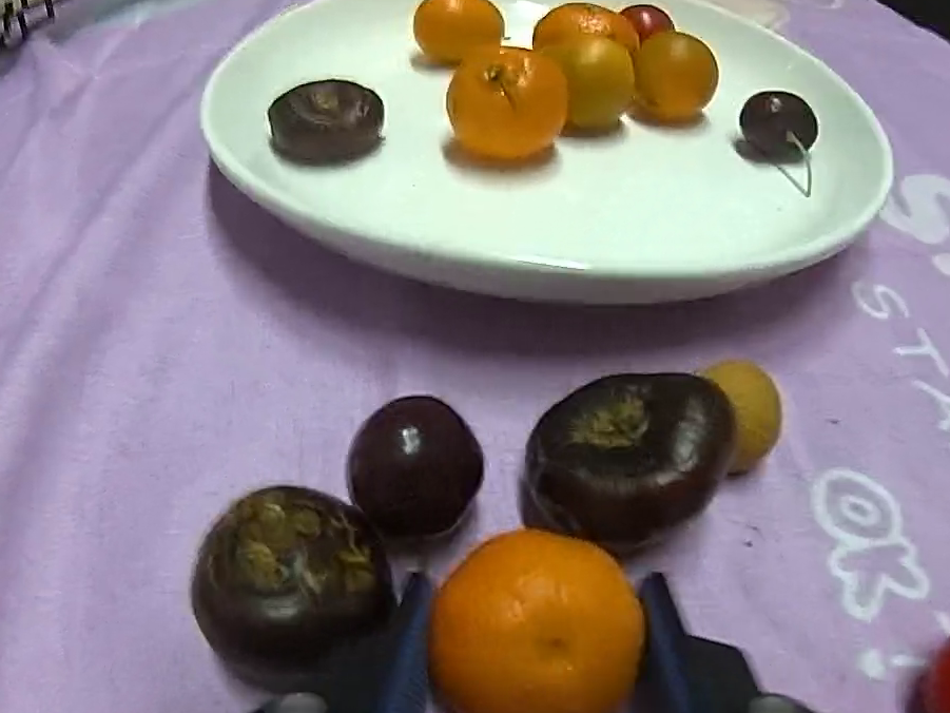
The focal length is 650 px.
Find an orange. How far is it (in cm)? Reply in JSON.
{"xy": [536, 636], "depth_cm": 9.9}
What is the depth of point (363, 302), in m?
0.177
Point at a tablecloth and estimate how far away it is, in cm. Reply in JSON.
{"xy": [6, 346], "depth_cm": 15.4}
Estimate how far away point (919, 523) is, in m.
0.146
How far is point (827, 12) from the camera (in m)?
0.391
